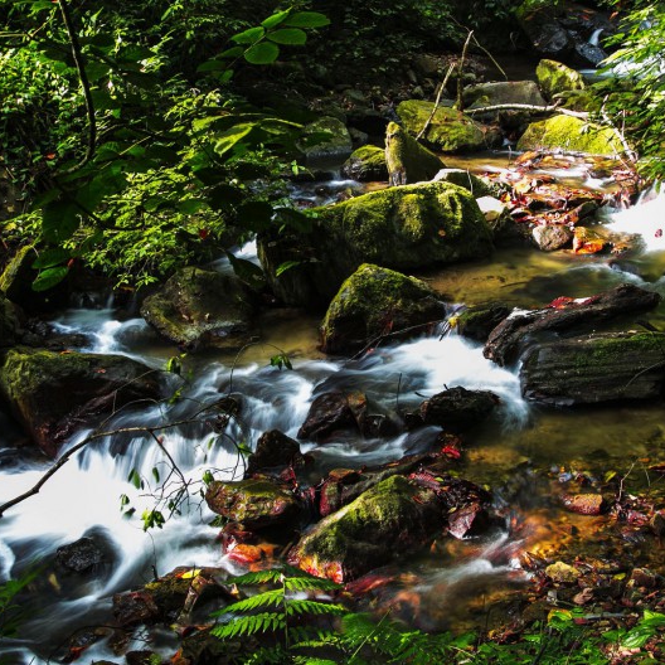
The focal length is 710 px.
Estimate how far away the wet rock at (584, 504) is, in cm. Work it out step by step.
Edges: (563, 504), (605, 504)
Physical span: about 28.7 cm
Apparent span = 605 - 563 = 42 px
Distance = focal length * physical span / apparent span = 710 * 28.7 / 42 = 485.2 cm
